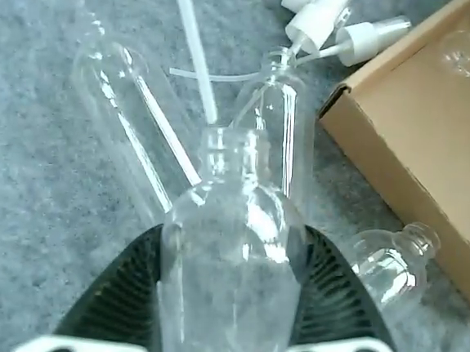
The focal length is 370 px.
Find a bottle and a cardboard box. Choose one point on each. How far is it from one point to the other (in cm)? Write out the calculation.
Bottle: pixel (234, 242), depth: about 10.5 cm
Cardboard box: pixel (414, 124), depth: about 22.5 cm
Difference in the image plane: about 11.6 cm
Depth difference = 22.5 - 10.5 = 12.0 cm
Straight-line distance = sqrt(difference in the image plane^2 + depth difference^2) = sqrt(11.6^2 + 12.0^2) = 16.7 cm
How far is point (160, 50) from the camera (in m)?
0.213
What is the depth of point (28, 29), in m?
0.203
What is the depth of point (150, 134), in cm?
19.8
